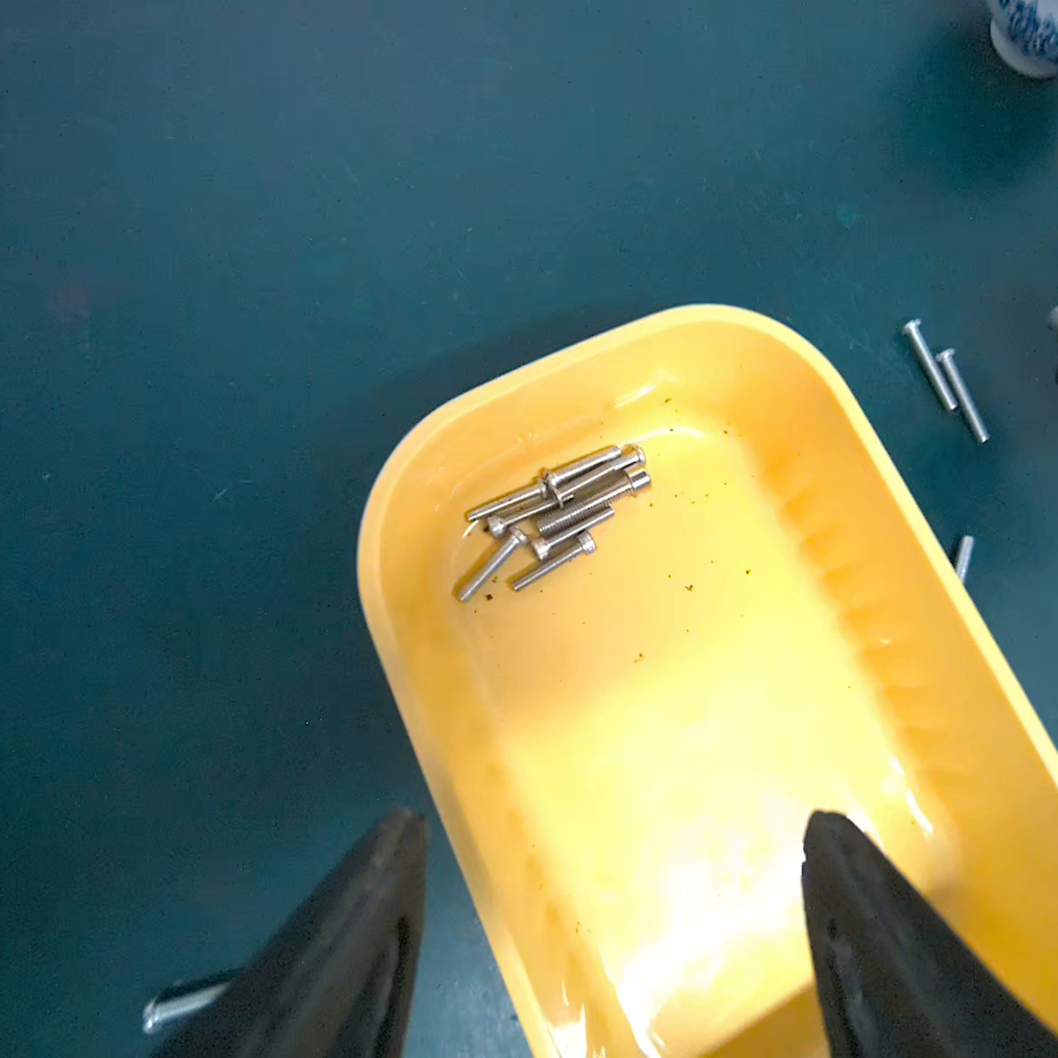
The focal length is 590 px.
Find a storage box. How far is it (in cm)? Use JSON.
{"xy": [876, 605], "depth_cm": 20.9}
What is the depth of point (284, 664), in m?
0.212
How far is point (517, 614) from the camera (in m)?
0.224
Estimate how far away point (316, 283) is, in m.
0.247
